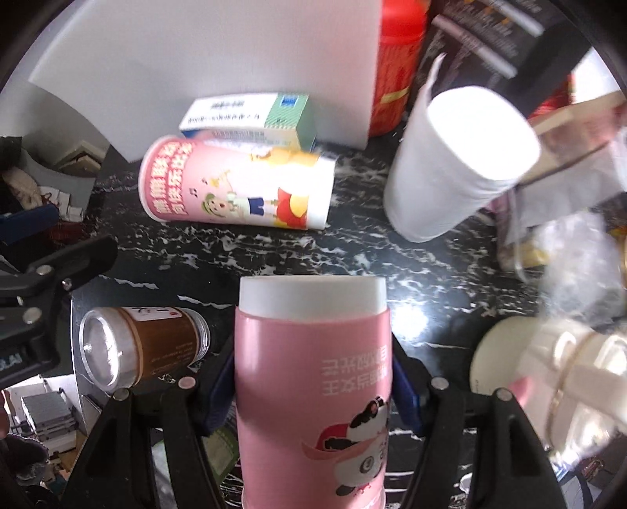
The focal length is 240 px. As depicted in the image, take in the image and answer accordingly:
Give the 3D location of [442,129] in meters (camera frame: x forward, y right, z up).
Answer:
(0.087, 0.062, 0.067)

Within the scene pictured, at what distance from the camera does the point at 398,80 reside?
0.469 feet

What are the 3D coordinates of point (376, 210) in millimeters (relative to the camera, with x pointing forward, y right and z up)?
(223, 62, 58)

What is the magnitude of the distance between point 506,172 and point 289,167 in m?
0.143

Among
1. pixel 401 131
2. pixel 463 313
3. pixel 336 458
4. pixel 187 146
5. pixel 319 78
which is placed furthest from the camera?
pixel 401 131

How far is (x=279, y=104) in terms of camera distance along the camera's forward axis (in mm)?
166

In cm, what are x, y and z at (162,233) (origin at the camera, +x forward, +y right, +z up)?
(24.9, -18.1, 4.5)

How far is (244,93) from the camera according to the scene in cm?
17.3

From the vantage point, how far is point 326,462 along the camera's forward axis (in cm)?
6.5

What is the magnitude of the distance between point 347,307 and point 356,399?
1.27 inches

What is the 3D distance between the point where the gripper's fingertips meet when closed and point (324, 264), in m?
0.103

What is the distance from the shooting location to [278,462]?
66 mm

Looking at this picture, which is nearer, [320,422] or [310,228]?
[320,422]

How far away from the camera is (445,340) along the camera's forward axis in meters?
0.200

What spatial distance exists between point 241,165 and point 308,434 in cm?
17.4

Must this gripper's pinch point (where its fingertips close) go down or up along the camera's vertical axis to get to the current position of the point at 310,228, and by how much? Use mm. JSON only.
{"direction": "up", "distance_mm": 71}

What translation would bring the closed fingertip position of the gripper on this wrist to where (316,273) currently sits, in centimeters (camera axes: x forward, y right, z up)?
(9.3, 0.2, 3.3)

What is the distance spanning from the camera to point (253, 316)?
82 millimetres

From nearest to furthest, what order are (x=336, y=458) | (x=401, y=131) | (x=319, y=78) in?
(x=336, y=458) → (x=319, y=78) → (x=401, y=131)

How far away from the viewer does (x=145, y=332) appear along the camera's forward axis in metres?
0.136

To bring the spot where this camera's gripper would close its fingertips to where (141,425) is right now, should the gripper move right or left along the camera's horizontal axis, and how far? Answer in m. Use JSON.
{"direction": "left", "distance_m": 0.063}

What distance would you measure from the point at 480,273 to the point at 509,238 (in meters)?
0.049

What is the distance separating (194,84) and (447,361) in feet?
1.192

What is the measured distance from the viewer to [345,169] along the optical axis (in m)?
0.231

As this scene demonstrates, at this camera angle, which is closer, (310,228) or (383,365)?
(383,365)

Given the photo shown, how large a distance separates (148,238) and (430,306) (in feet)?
1.085

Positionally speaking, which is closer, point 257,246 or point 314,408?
point 314,408
